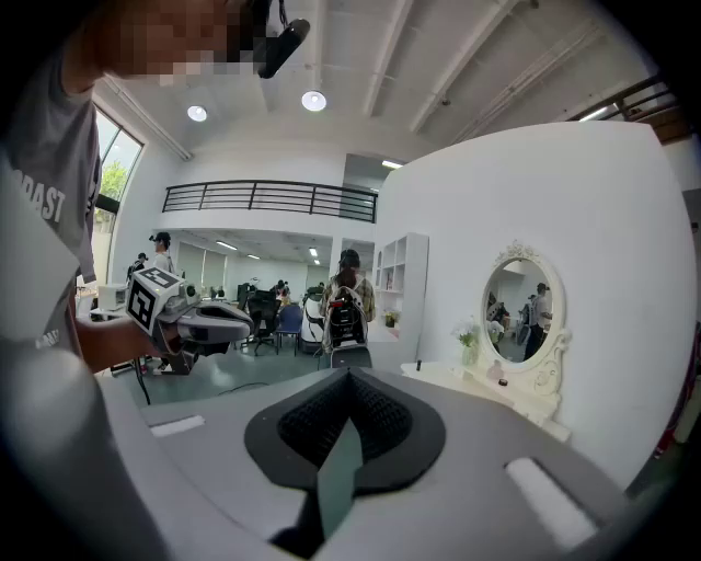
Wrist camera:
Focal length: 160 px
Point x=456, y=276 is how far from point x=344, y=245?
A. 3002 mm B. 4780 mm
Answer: A
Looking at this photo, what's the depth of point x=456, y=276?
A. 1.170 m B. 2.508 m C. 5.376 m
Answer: A
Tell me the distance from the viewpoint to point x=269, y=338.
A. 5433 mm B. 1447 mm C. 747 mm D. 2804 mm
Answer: D
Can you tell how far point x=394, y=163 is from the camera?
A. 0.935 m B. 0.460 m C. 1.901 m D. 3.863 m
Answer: D
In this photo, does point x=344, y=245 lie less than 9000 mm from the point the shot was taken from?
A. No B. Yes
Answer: B
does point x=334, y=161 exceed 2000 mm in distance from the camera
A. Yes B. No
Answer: A
